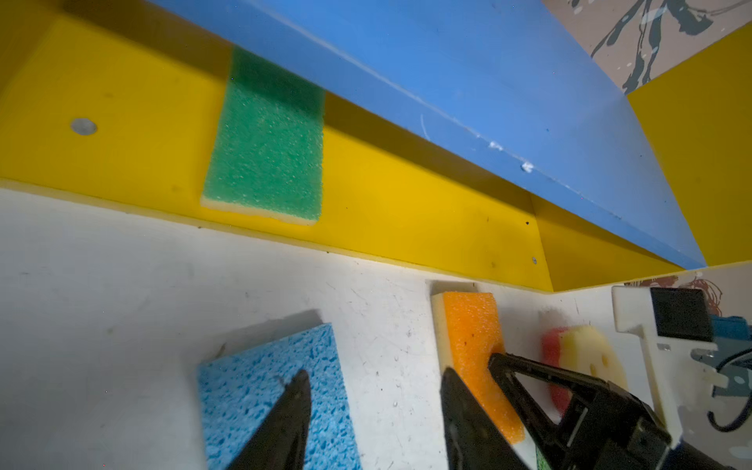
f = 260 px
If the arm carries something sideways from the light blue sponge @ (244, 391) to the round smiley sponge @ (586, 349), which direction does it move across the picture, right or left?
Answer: right
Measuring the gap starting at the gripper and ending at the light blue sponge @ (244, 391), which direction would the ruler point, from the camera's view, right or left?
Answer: left
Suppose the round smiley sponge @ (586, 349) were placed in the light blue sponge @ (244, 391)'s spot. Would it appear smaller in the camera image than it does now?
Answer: no
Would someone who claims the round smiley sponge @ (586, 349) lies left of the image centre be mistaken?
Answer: yes
